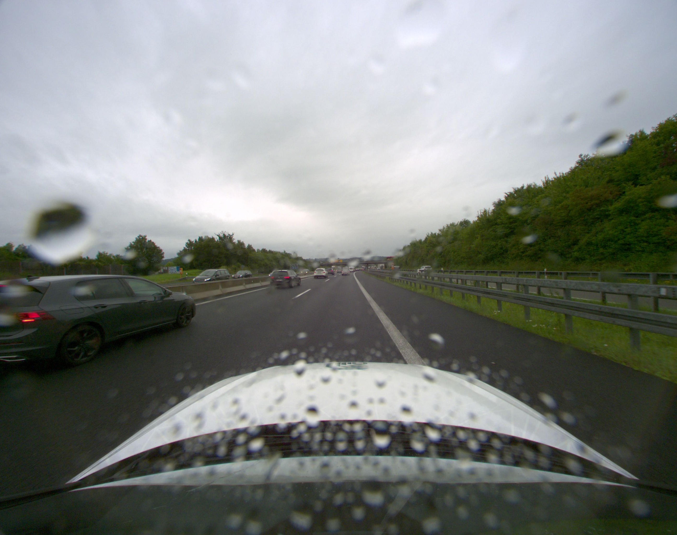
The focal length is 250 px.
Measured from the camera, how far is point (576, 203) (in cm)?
2396

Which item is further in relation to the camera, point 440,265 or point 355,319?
point 440,265

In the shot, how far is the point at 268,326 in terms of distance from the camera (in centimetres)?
680

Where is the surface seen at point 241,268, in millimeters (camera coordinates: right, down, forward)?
(-28550, 667, 70783)

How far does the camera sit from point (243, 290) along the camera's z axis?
18147 millimetres

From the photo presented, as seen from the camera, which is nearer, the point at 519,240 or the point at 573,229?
the point at 573,229

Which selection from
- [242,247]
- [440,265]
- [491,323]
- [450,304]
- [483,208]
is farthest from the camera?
[242,247]

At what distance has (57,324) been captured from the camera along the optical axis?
12.4ft

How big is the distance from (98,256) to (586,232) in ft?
336

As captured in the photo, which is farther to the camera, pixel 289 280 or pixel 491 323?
pixel 289 280

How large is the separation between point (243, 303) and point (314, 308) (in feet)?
12.4

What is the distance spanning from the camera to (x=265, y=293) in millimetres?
16419

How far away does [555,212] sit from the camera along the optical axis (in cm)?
2606

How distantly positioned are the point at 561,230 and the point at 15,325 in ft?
115

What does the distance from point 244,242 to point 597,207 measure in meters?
77.2

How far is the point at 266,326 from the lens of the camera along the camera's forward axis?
669 centimetres

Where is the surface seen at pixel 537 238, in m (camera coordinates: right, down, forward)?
(22.00, -3.05, 28.70)

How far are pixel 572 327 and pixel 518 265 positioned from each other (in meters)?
30.3

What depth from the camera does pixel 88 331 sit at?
4248mm

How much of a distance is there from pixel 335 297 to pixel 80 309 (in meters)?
10.2

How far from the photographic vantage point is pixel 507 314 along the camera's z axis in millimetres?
8028

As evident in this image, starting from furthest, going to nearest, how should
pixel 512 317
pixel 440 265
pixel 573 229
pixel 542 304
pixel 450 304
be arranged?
pixel 440 265
pixel 573 229
pixel 450 304
pixel 512 317
pixel 542 304

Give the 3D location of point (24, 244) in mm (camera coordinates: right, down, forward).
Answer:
(-66430, -4345, 52720)
